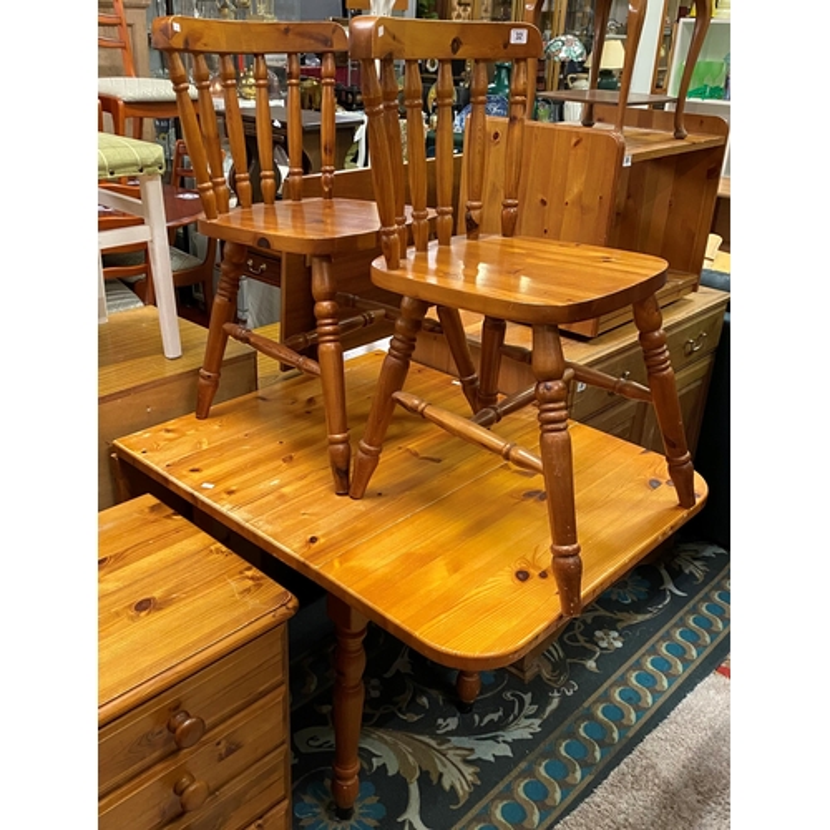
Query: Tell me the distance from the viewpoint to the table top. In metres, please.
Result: 2.00m.
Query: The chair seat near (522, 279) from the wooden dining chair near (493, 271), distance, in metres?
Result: 0.06m.
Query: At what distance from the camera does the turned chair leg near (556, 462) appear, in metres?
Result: 1.73m.
